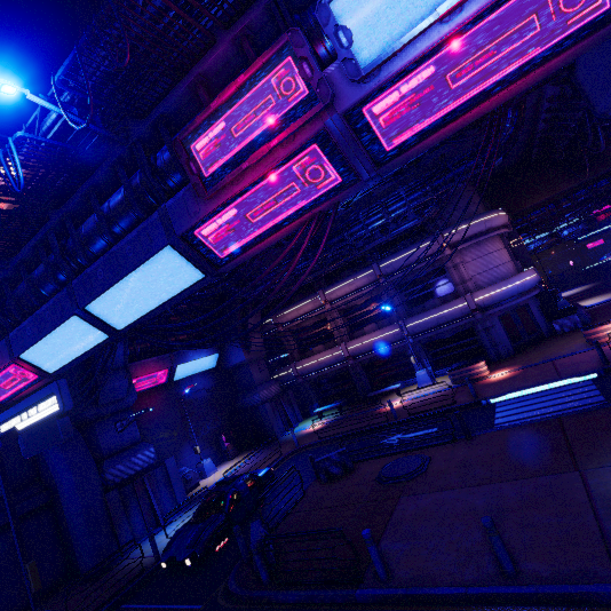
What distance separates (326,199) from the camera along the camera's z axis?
838 cm

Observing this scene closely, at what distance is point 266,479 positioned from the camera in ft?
53.5

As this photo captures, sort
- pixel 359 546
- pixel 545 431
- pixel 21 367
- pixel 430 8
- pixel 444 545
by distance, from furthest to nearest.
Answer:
pixel 21 367 > pixel 545 431 > pixel 359 546 > pixel 444 545 > pixel 430 8

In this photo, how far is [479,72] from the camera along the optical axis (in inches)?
252

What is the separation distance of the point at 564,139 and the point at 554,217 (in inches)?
466

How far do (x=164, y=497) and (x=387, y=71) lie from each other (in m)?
21.1

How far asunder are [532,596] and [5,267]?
17.6m

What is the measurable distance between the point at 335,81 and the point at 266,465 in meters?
20.8

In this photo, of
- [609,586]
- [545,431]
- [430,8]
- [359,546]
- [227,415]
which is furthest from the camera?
[227,415]

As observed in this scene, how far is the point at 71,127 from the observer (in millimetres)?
19963

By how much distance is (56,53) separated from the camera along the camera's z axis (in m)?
41.9

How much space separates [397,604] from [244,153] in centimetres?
1011

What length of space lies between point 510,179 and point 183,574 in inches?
1327

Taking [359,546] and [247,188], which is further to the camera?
[359,546]

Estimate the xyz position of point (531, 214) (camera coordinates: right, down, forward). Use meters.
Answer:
(20.19, -8.24, 32.97)

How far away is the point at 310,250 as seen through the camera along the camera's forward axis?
71.3 feet

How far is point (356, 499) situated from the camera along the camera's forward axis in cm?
1310

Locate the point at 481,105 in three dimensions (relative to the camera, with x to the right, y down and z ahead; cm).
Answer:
(324, -371, 670)

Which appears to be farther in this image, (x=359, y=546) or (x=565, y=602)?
(x=359, y=546)

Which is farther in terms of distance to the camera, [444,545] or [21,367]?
[21,367]

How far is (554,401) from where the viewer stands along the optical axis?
49.5ft

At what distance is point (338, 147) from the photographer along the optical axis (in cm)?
745

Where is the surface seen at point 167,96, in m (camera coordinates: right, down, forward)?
(-3.44, -5.20, 8.80)
